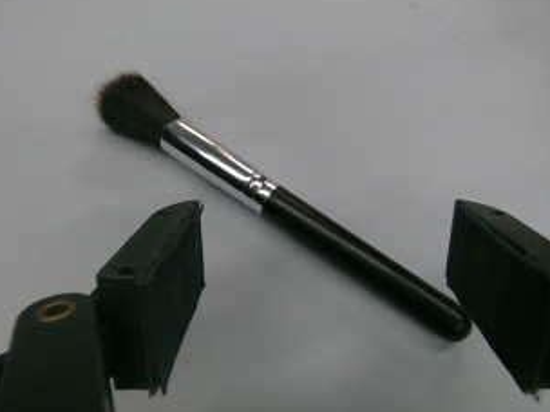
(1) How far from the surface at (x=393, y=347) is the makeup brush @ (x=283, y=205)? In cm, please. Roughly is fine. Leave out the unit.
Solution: 6
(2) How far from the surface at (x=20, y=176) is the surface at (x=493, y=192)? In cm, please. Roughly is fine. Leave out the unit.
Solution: 18
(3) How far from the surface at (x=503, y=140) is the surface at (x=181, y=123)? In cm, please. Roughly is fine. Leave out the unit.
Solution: 13
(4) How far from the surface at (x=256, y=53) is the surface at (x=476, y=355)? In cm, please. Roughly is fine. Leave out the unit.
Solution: 15
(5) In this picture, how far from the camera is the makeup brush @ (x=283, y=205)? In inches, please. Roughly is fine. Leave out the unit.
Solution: 5
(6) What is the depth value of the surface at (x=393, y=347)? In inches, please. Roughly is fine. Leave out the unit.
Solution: 5
